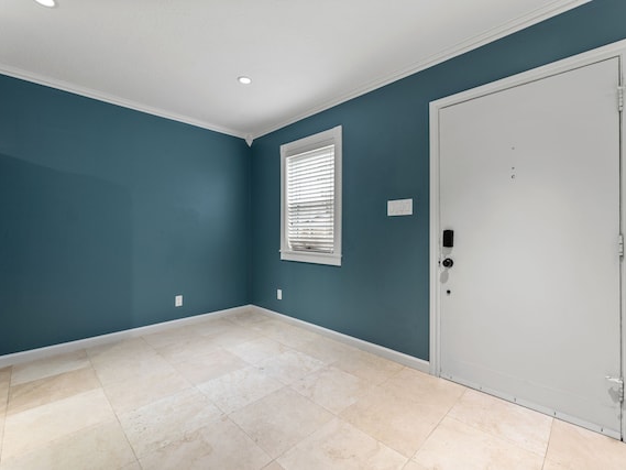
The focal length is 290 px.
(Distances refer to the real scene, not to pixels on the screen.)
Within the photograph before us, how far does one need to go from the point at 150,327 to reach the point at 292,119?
3021 millimetres

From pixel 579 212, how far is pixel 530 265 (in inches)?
16.3

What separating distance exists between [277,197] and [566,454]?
135 inches

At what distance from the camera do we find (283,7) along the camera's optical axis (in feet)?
6.06

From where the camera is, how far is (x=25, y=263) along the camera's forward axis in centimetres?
266

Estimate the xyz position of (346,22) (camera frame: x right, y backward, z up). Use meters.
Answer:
(0.23, -1.98, 1.46)

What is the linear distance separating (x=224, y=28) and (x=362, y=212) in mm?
1884

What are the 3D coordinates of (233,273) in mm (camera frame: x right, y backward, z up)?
(-1135, -4156, -554)

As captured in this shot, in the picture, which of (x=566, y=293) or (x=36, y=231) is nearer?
(x=566, y=293)

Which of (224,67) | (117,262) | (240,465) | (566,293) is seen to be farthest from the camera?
(117,262)

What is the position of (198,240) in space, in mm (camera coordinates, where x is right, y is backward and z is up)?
(-1499, -3799, -73)

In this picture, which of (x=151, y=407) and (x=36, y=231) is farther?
(x=36, y=231)

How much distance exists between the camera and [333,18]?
194 cm

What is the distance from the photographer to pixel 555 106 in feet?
5.96

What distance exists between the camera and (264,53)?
2.33 metres

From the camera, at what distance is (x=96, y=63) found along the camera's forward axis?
2492 millimetres

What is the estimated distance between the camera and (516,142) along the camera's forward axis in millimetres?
1964

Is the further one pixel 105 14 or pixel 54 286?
pixel 54 286

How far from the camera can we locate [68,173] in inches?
113

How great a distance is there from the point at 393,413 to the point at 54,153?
3.70 metres

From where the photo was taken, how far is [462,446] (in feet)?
5.22

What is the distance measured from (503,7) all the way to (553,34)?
37 cm

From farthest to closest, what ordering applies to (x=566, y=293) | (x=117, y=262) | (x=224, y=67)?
(x=117, y=262) > (x=224, y=67) > (x=566, y=293)
